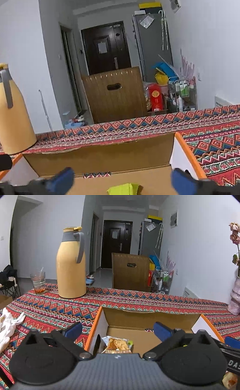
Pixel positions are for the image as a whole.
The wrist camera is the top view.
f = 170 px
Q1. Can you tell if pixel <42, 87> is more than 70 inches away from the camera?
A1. Yes

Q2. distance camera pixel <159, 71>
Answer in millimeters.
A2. Approximately 2723 millimeters.

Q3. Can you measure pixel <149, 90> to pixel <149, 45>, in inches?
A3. Best guess: 53.1 inches.

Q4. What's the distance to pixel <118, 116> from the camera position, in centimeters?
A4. That's 114.3 centimeters.

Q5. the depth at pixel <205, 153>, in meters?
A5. Somewhere near 0.322 meters.

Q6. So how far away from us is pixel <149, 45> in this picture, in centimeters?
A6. Roughly 290.6 centimeters.

